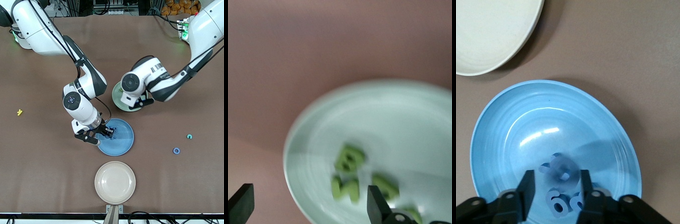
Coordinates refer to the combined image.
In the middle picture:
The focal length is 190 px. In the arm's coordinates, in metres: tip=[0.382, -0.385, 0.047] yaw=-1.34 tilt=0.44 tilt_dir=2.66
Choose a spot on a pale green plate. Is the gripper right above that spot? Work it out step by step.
Pale green plate: at (411, 125)
Spot straight below the gripper: (326, 162)
Error right in the picture ≈ 0.076 m
Error up in the picture ≈ 0.052 m
Picture right, in the arm's axes = (cos(yaw), sin(yaw)) = (cos(-1.34), sin(-1.34)) = (0.229, -0.973)
Picture up, in the arm's axes = (-sin(yaw), cos(yaw)) = (0.973, 0.229)
Move = error right · picture right + error up · picture up = 0.076 · (0.229, -0.973) + 0.052 · (0.973, 0.229) = (0.068, -0.062) m
Target = tip + move = (0.382, -0.385) + (0.068, -0.062) = (0.450, -0.447) m
Distance to move = √(0.068² + (-0.062)²) = 0.092 m
Lined up (within 0.02 m)? 0.092 ≥ 0.02, so no
